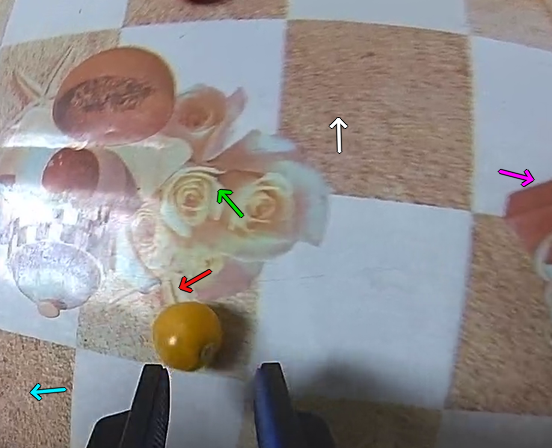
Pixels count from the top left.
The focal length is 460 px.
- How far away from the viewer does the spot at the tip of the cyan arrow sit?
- I'd say 155mm.
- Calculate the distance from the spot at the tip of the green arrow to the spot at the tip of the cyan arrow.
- I get 109mm.
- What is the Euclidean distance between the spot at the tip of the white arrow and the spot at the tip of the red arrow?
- Looks like 77mm.
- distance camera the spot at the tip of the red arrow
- Close to 151mm.
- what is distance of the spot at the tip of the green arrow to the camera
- About 152mm.
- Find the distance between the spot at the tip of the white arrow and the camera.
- The spot at the tip of the white arrow sits about 149mm away.
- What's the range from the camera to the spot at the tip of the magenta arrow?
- About 137mm from the camera.
